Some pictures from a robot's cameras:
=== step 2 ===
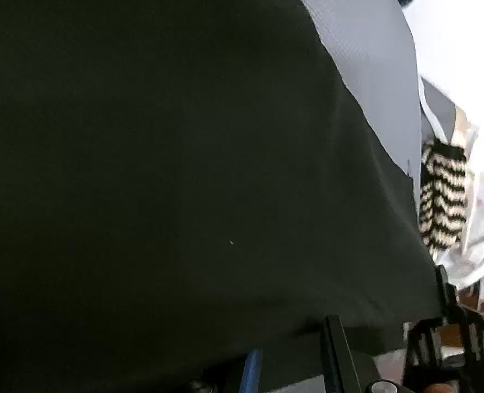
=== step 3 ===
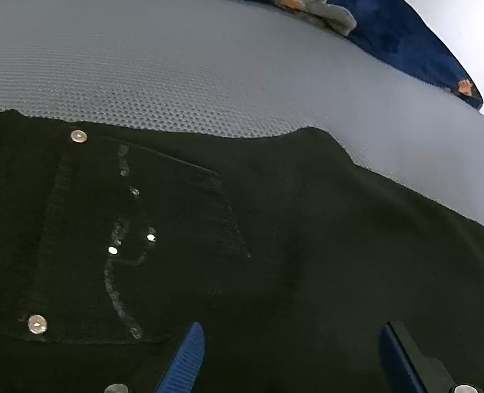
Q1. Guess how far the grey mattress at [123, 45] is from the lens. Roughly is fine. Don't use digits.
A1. thirty-one centimetres

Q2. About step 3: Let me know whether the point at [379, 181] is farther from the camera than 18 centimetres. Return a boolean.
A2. true

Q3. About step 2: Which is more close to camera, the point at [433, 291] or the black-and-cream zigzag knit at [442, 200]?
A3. the point at [433, 291]

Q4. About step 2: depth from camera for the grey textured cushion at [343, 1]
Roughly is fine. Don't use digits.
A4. twenty-seven centimetres

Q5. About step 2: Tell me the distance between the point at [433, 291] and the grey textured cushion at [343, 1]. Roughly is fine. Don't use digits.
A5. twenty-nine centimetres

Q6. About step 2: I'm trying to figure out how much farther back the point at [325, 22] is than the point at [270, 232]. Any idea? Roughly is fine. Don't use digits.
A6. ten centimetres

